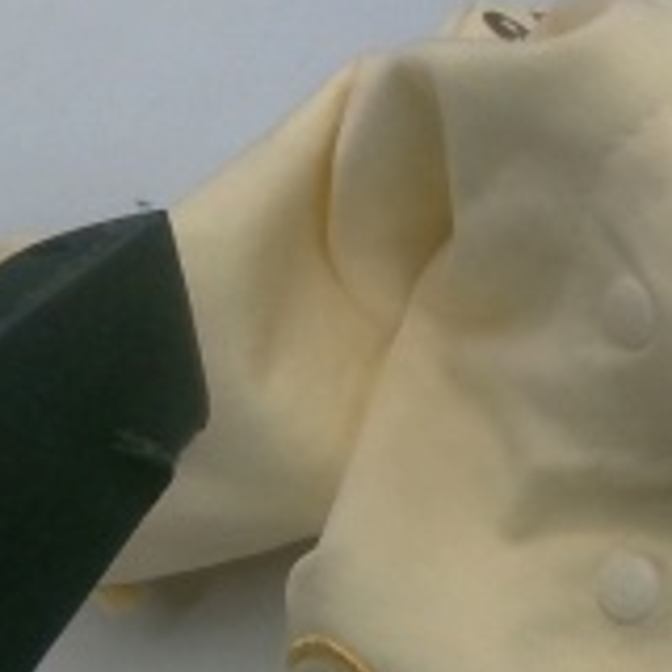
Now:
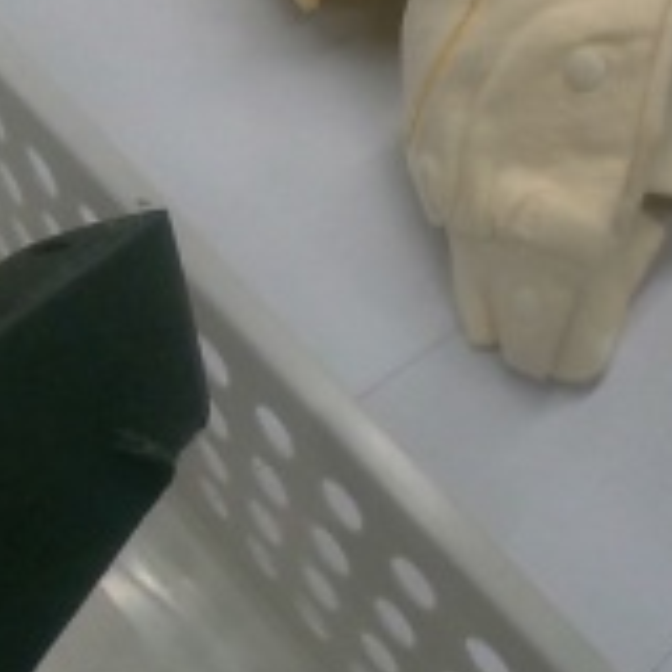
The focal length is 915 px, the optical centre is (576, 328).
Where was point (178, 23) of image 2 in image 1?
out of view
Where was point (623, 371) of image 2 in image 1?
out of view
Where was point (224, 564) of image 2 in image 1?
out of view
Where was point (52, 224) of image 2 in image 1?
out of view
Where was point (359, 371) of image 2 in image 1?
out of view
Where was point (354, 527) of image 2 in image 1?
out of view
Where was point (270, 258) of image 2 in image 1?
out of view
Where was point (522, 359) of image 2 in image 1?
out of view
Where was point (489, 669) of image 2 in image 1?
out of view
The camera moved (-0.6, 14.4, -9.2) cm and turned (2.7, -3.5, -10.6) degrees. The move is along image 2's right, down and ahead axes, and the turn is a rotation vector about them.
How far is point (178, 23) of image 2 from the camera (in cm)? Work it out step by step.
In image 1: out of view, so can't triangulate
Depth: about 27.4 cm
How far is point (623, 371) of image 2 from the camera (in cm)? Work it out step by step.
In image 1: out of view, so can't triangulate
Depth: about 24.1 cm
